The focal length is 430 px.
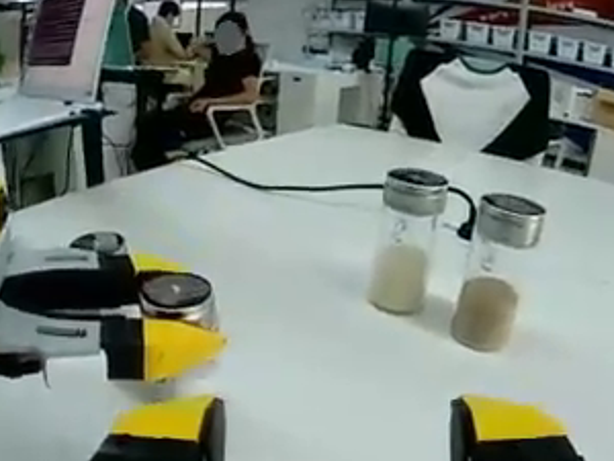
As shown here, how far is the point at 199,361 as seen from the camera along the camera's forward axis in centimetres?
21.0

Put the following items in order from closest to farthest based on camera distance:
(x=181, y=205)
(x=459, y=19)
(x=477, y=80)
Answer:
(x=181, y=205) < (x=477, y=80) < (x=459, y=19)

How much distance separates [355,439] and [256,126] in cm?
218.2

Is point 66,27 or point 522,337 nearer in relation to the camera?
point 522,337

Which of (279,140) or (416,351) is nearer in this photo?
(416,351)

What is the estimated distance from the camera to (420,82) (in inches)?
46.93

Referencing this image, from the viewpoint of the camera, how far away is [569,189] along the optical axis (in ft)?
2.656

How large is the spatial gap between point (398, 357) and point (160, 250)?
284mm

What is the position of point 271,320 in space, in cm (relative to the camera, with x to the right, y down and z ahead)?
(-3.1, 7.7, 36.3)

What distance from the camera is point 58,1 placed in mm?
688

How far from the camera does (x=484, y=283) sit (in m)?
0.317

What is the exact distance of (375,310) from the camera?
0.384 m

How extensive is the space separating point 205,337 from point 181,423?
0.419 ft

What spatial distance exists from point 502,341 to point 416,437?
0.430 ft

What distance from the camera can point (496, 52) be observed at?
4.330m

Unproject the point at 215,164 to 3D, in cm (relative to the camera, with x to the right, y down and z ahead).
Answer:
(-17.1, -12.1, 78.7)

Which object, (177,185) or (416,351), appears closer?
(416,351)

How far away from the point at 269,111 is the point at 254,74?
169.4 centimetres

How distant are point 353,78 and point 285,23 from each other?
7.005ft

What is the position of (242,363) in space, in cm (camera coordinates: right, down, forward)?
(-4.9, 9.9, 31.0)

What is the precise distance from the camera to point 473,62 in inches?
44.80

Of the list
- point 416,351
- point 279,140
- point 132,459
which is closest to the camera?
point 132,459

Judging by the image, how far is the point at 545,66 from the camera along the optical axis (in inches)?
157.87
